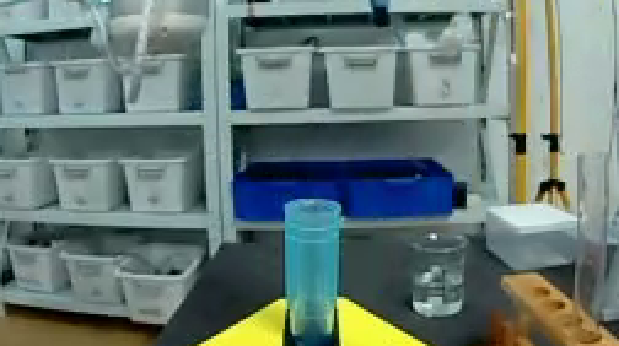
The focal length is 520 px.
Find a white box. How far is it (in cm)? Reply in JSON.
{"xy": [362, 72], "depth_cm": 190.6}
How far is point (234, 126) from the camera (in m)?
2.162
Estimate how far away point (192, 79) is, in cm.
215.9
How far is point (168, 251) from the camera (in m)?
2.201
